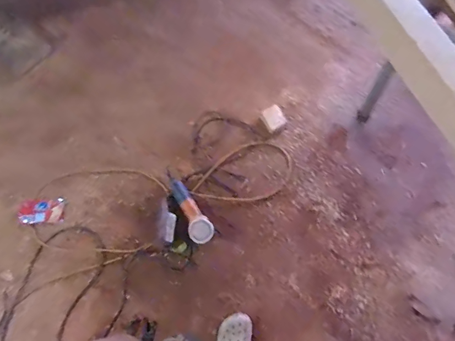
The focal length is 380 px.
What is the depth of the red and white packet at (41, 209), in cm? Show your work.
Opposite edges: (17, 213), (64, 210)
True span: about 18.1 cm
Apparent span = sqrt((64 - 17)^2 + (213 - 210)^2) = 47 px
Depth = focal length * true span / apparent span = 380 * 18.1 / 47 = 146.3 cm
